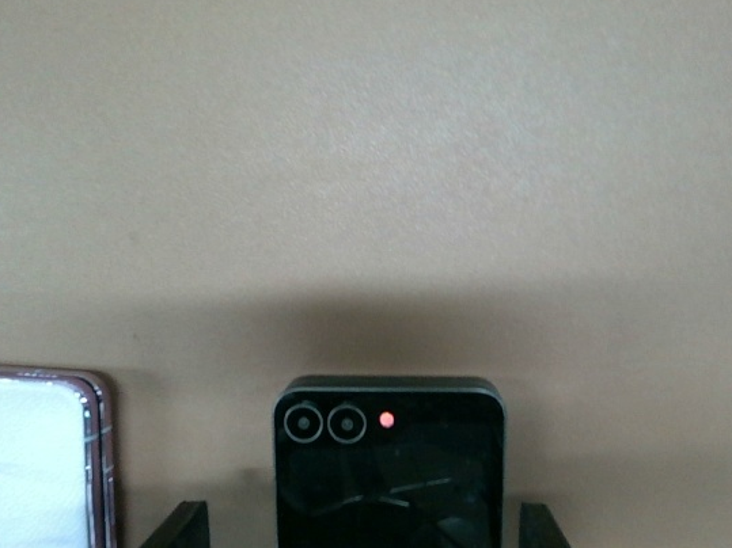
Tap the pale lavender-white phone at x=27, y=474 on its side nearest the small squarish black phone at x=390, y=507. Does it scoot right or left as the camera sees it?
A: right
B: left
B
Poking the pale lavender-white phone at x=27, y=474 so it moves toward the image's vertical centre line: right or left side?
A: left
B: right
A
